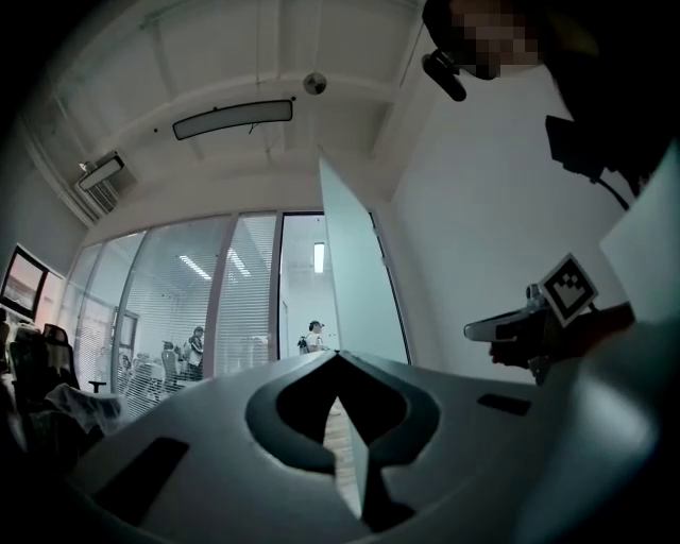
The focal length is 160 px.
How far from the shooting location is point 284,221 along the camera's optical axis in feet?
4.601

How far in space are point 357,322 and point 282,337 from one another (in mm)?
736

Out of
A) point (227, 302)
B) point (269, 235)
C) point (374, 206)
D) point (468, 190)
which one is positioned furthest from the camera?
point (374, 206)

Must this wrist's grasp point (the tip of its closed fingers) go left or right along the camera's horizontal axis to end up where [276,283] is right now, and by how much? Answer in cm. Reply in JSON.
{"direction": "left", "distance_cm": 47.1}

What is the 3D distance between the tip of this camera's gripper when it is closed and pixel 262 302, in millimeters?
1099

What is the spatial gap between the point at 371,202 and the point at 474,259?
1193mm

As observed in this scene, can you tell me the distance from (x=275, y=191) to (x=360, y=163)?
4.322ft

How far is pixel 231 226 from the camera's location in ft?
4.198

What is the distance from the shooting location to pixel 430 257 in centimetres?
114.7

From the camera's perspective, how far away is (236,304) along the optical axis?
3.312 ft

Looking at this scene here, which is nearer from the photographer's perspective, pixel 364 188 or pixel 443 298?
pixel 443 298

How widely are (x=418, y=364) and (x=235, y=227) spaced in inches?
73.44

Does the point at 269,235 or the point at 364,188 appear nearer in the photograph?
the point at 269,235

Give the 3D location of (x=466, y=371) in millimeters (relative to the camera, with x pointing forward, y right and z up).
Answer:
(766, 809, -638)

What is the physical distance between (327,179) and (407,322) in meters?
1.081

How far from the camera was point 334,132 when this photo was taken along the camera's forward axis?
190.3cm

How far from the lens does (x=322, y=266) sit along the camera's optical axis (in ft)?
12.062

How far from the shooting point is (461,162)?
0.739 meters

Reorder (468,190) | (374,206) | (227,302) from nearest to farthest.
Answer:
(468,190)
(227,302)
(374,206)

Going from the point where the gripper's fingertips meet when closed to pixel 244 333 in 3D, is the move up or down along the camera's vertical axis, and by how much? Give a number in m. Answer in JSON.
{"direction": "down", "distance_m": 0.357}

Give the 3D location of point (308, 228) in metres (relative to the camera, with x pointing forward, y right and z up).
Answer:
(3.514, -0.717, 0.971)

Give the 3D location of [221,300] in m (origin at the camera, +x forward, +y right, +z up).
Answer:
(1.002, -0.865, -0.207)

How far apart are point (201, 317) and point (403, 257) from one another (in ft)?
5.518

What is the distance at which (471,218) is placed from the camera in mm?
760

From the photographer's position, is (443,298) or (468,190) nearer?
(468,190)

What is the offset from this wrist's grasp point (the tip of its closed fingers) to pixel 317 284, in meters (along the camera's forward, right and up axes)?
(4.076, -0.621, -0.277)

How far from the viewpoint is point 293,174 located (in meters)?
1.706
